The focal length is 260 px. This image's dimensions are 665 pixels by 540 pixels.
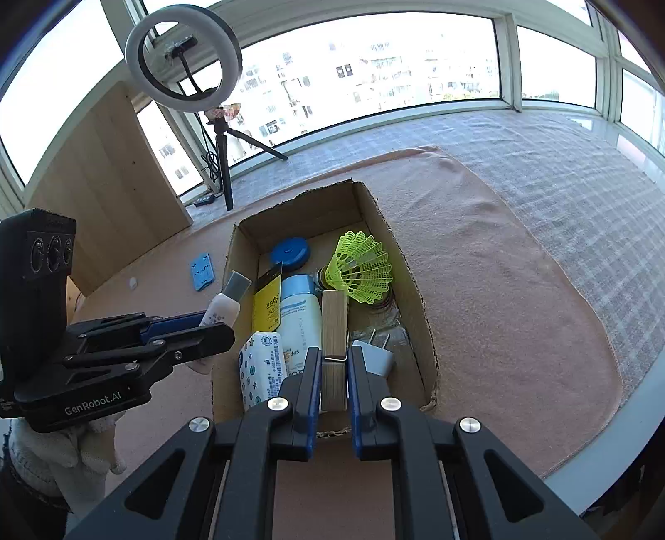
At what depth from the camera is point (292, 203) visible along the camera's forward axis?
0.30 m

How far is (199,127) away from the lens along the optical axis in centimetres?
45.1

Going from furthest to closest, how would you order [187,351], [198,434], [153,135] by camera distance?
[153,135] → [187,351] → [198,434]

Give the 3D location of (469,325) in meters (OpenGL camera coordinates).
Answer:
(0.124, -0.034, -0.211)

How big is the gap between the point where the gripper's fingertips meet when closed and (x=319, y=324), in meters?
0.10

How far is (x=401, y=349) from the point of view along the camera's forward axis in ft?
0.70

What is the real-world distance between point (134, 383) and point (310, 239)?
27.7 cm

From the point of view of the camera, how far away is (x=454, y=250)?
26.2 centimetres

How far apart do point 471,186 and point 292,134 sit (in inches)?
17.81

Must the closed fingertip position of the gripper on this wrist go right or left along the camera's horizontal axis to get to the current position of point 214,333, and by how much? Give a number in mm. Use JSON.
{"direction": "left", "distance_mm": 70}

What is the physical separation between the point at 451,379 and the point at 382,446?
0.15m

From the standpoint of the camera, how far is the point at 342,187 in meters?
0.29

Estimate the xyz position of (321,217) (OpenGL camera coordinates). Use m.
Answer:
(-0.015, 0.089, -0.315)

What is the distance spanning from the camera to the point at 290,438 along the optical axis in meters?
0.07

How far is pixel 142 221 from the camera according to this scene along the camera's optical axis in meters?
0.46

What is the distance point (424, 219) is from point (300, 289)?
0.591ft

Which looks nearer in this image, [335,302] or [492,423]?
[335,302]

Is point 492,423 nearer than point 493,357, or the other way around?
point 492,423

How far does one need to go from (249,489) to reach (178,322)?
0.14m

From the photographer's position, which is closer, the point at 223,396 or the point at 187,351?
the point at 187,351

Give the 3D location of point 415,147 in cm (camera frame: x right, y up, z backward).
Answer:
(15.9, 27.6, -43.0)

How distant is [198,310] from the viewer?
0.33 m

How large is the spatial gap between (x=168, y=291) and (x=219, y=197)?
0.27m

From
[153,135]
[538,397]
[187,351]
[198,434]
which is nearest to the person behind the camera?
[198,434]

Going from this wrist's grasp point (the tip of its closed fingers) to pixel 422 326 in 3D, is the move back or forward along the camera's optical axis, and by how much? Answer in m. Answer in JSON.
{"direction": "forward", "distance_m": 0.042}

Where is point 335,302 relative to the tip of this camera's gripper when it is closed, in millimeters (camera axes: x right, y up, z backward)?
(0, 30, 4)

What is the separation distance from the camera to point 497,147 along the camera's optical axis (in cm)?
37.0
